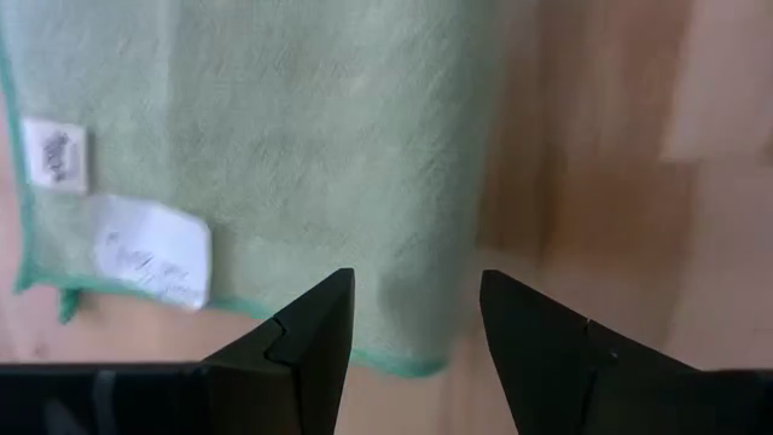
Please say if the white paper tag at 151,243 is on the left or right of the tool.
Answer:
Left.
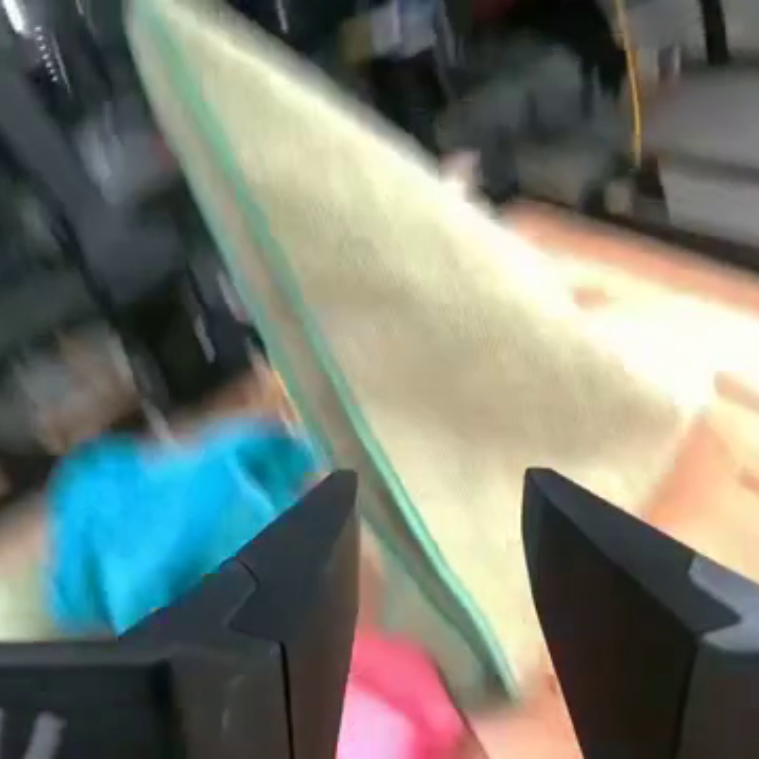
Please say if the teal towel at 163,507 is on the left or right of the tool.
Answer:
Left.
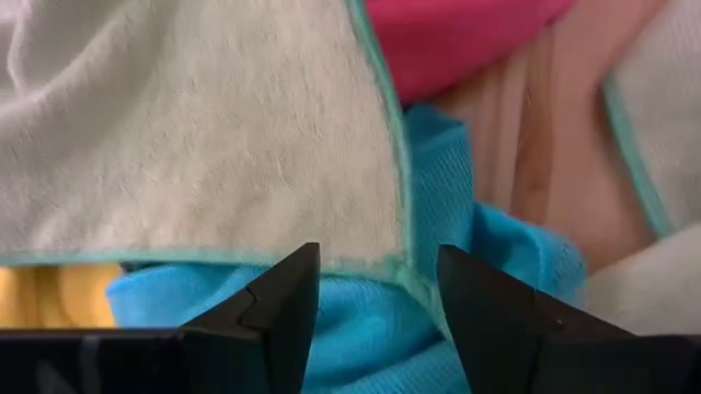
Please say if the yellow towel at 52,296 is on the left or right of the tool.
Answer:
Left.
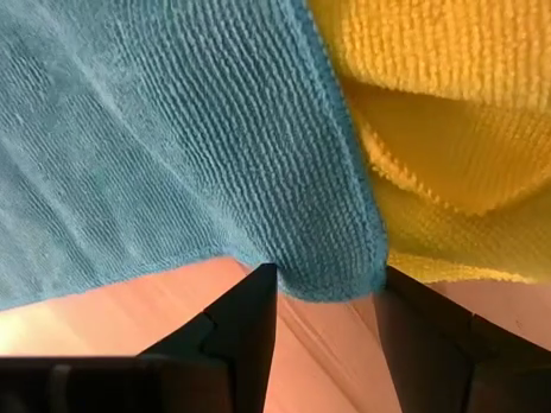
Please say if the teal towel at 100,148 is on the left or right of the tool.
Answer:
Left.
